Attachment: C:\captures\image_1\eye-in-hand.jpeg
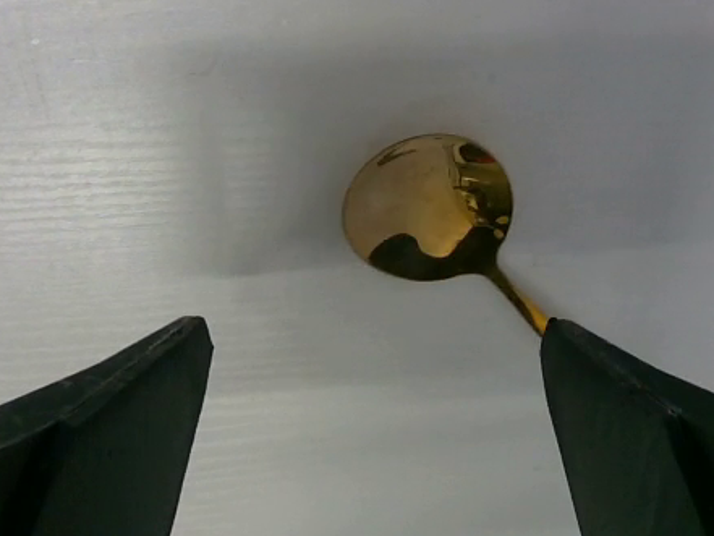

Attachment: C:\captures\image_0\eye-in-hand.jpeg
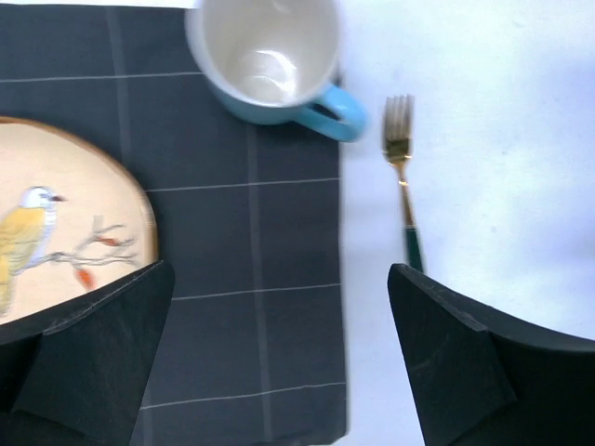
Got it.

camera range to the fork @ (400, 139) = 12.1 inches
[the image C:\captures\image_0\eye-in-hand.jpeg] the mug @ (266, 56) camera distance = 11.3 inches
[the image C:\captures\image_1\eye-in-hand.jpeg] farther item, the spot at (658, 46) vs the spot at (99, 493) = the spot at (658, 46)
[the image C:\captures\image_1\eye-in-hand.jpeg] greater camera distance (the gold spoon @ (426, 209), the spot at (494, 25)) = the gold spoon @ (426, 209)
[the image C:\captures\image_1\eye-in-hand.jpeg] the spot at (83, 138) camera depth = 5.7 inches
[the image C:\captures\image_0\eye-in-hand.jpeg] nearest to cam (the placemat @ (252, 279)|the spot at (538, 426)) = the spot at (538, 426)
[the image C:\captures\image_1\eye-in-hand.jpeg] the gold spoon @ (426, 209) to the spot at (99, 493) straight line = 3.8 inches
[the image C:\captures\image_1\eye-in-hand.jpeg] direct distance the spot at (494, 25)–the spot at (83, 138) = 3.7 inches
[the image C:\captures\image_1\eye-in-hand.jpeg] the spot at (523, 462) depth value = 8.2 inches
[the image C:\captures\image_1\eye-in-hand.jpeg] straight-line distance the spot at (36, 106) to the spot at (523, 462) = 6.8 inches
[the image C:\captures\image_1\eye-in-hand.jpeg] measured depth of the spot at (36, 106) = 5.5 inches
